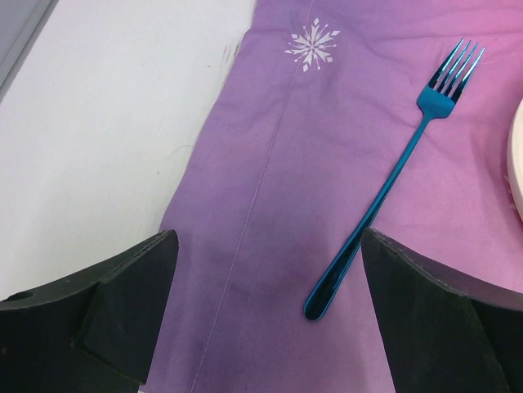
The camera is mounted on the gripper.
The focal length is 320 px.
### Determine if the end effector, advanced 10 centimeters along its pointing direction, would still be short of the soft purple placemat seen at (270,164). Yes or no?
No.

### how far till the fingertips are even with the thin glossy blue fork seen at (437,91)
12.0 centimeters.

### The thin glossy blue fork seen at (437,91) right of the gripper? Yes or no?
Yes.

